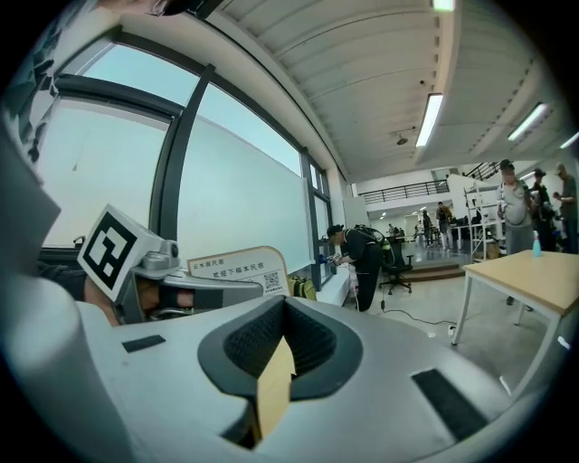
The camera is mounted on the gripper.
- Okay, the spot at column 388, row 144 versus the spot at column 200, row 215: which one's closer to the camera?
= spot at column 200, row 215
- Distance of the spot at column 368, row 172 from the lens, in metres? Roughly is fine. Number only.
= 3.1
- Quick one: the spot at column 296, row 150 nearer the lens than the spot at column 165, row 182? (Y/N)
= N
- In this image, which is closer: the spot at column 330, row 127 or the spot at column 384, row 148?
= spot at column 330, row 127
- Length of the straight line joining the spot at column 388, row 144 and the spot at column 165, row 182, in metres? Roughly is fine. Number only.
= 3.4
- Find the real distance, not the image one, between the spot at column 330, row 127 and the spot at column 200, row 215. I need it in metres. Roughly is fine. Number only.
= 2.3
